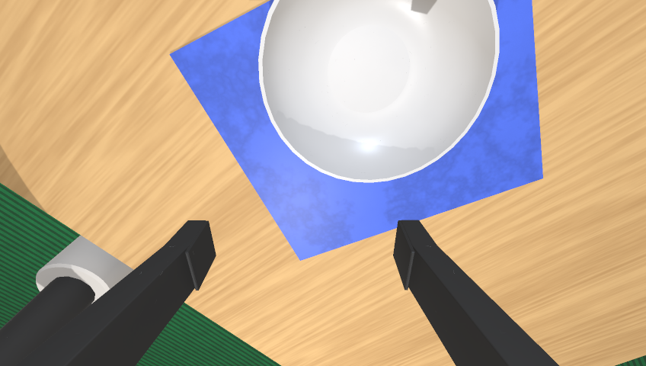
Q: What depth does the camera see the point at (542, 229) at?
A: Approximately 347 millimeters
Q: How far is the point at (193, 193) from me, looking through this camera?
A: Approximately 316 millimeters
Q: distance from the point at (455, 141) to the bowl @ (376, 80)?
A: Approximately 89 millimeters
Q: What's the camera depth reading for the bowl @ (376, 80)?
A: Approximately 255 millimeters
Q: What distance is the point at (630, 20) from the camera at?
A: Approximately 241 millimeters
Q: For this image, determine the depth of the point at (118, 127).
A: Approximately 280 millimeters
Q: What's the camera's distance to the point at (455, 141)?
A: Approximately 239 millimeters
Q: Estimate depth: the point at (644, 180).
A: Approximately 315 millimeters
